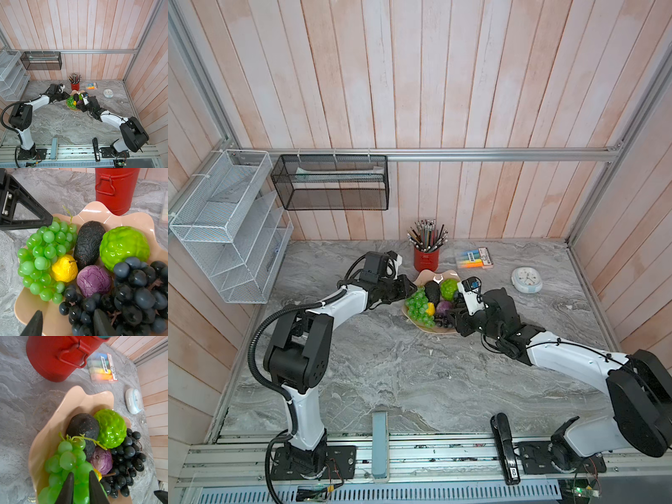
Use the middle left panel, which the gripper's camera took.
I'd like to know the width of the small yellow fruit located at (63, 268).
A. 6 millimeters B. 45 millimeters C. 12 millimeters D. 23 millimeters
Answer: B.
